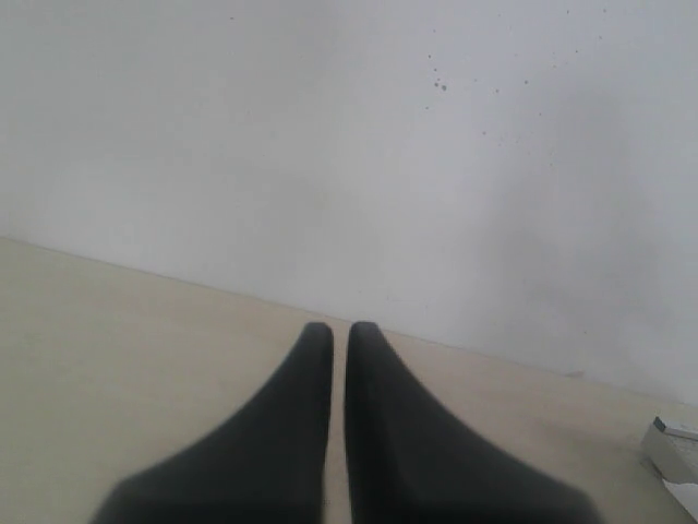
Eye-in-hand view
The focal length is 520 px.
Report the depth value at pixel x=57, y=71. 0.625m
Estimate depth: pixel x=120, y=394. 0.468m
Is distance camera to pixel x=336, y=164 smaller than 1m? Yes
